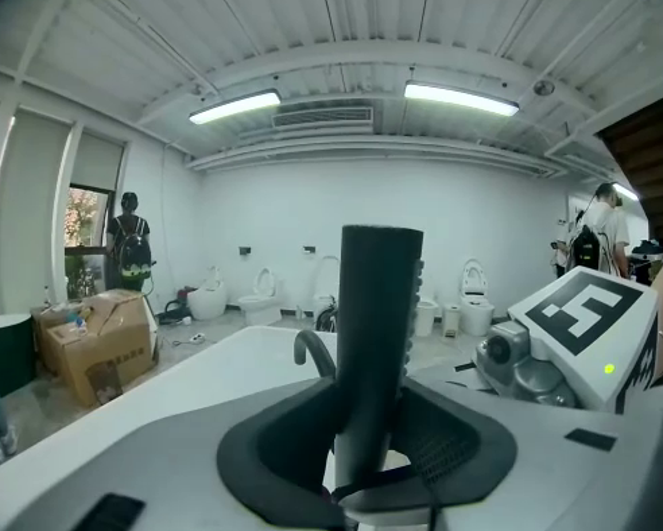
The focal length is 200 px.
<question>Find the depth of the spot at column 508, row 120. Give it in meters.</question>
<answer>2.089 m.</answer>
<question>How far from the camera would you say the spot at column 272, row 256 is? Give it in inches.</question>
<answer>154.4 in.</answer>
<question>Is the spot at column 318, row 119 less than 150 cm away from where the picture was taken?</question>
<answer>No.</answer>
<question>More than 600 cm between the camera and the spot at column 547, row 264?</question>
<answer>No.</answer>
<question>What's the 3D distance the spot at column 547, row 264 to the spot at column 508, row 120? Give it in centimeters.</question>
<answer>295.2 cm.</answer>
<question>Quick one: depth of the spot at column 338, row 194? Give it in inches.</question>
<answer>142.9 in.</answer>
